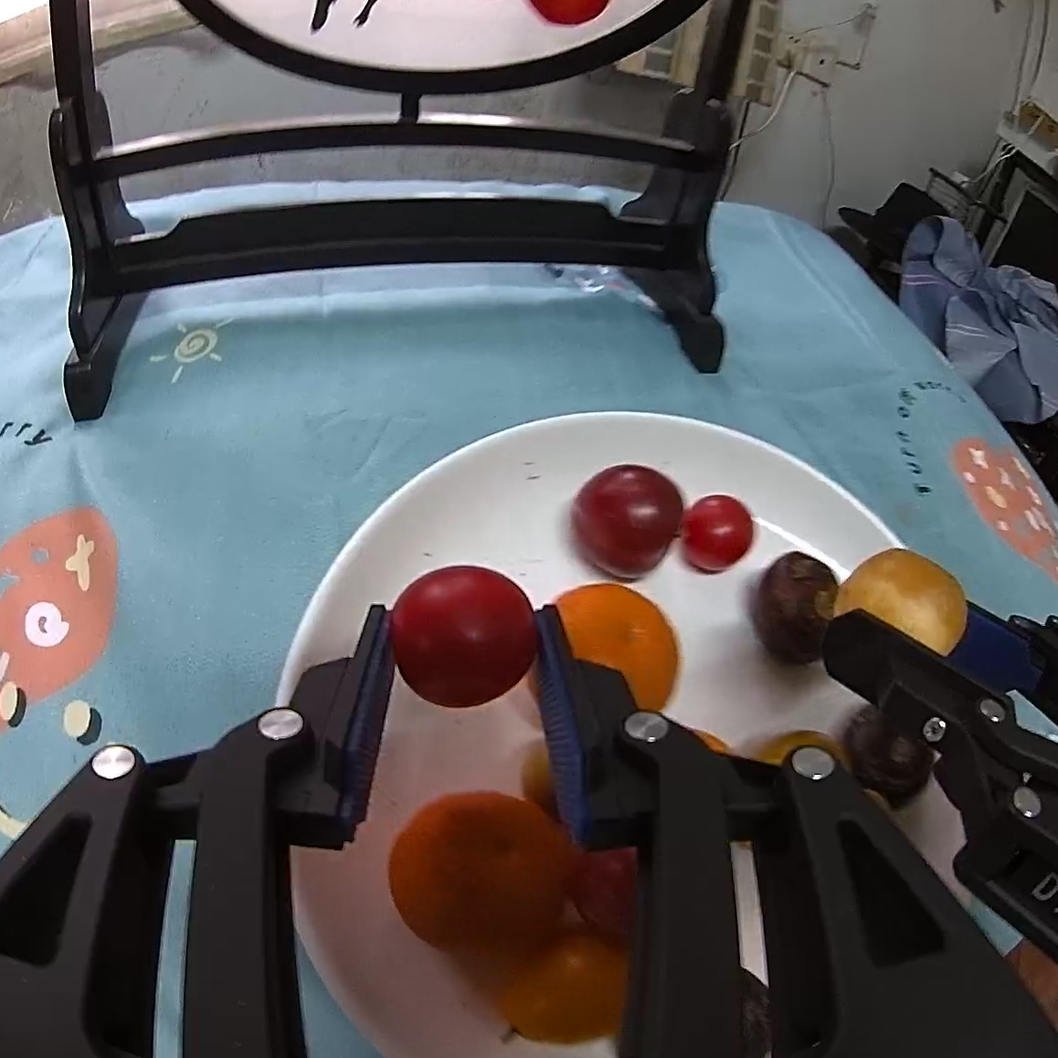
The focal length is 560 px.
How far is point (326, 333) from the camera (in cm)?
27.7
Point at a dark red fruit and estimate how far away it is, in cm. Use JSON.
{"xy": [625, 509], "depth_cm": 17.7}
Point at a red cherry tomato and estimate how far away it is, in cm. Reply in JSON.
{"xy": [462, 632], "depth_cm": 10.4}
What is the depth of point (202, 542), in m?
0.189
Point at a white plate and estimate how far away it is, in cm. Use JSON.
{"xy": [488, 504], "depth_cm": 19.5}
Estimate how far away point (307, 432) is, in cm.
23.0
